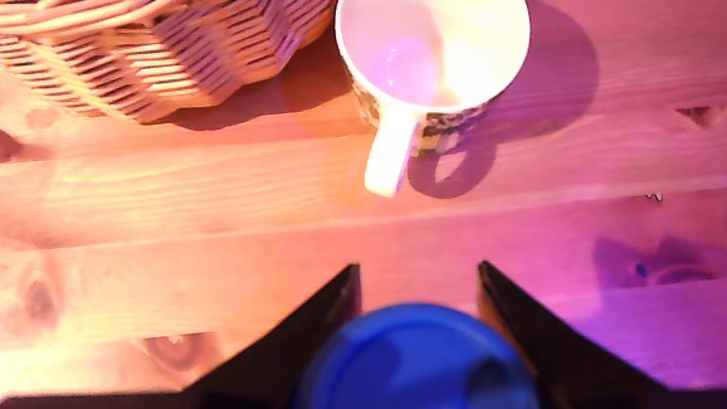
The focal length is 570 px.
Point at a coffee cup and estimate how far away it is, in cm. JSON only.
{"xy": [432, 38], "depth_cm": 31.2}
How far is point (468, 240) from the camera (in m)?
0.290
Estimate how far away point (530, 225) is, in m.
0.293
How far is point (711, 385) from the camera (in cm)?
27.2
